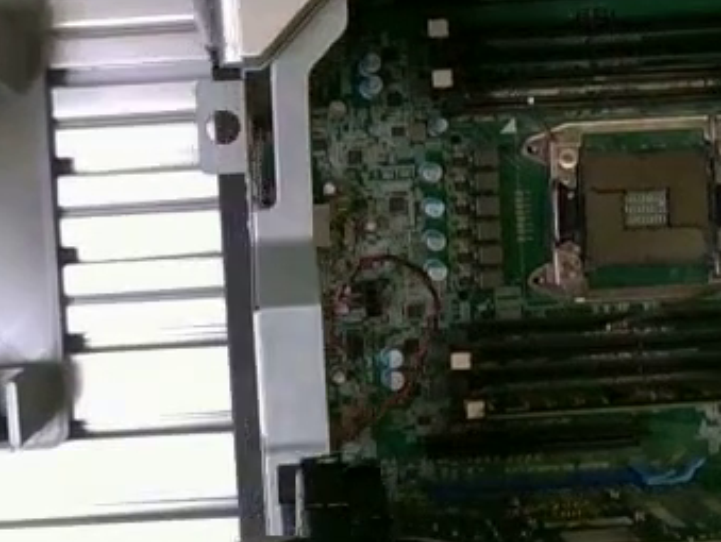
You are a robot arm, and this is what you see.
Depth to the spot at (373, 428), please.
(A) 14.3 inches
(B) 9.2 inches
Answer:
(A)
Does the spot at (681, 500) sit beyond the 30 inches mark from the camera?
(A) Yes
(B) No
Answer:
(B)
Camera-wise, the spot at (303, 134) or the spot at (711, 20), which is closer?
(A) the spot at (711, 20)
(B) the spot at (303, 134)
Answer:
(B)
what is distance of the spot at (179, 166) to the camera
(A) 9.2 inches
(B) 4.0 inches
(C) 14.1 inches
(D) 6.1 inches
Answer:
(C)
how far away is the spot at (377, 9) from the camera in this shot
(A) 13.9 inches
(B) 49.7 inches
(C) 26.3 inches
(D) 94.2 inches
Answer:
(A)
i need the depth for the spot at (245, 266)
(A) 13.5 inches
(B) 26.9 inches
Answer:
(A)
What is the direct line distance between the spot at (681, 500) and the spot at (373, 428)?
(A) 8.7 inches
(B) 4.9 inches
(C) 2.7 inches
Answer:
(B)
